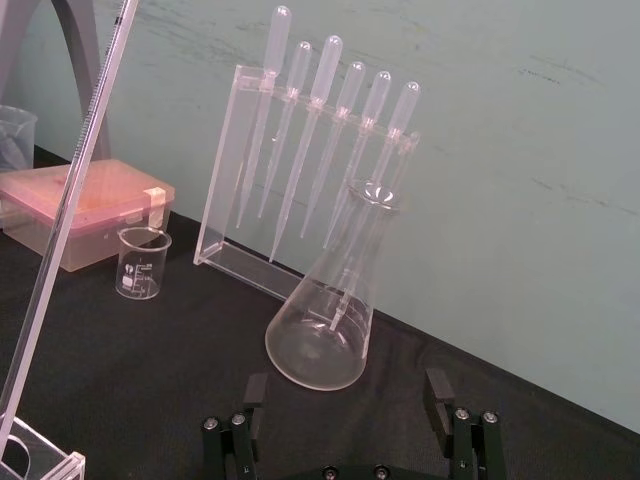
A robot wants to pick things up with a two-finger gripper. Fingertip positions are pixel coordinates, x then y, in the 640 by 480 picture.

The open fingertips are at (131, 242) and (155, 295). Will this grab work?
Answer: Yes

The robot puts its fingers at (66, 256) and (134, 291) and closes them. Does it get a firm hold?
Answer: No

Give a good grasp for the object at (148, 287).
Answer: [[100, 263], [179, 271]]

